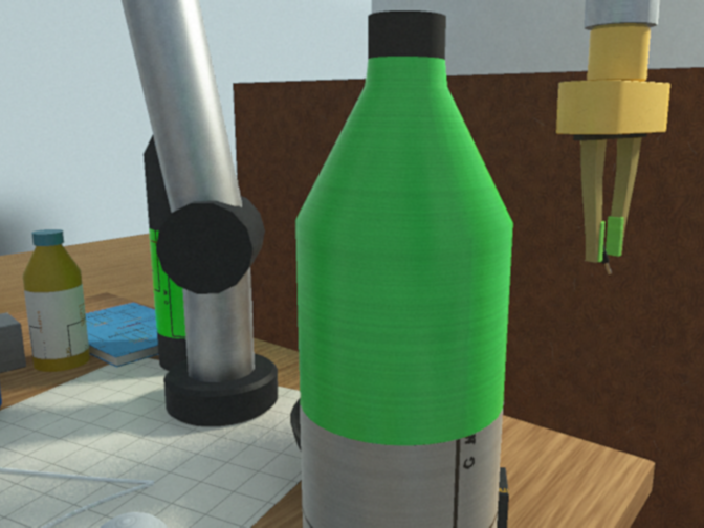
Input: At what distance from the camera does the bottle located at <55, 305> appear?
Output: Around 69.5 centimeters.
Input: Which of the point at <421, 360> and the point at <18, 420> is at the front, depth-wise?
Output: That's the point at <421, 360>.
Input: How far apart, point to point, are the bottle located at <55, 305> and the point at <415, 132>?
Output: Somewhere around 58.5 centimeters.
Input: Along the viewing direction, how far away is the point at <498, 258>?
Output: 23.3 centimeters.
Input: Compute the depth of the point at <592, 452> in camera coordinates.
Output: Estimated at 52.2 centimeters.
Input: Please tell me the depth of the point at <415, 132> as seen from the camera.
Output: I'd estimate 22.7 centimeters.
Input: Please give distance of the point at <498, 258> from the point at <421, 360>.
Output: Estimated: 4.8 centimeters.
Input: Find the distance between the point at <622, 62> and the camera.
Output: I'd say 53.4 centimeters.
